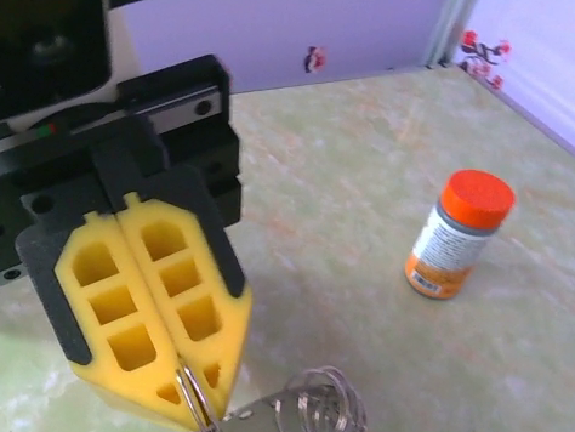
**Question:** From the camera, how far is the orange-capped bottle at (476, 202)? (in centimetres)
**Answer:** 35.2 cm.

**Question:** How wide is the orange-capped bottle at (476, 202), for grasping purposes? (in centimetres)
**Answer:** 4.9 cm.

**Question:** How long is the orange-capped bottle at (476, 202) from one end to the other? (in centimetres)
**Answer:** 11.5 cm.

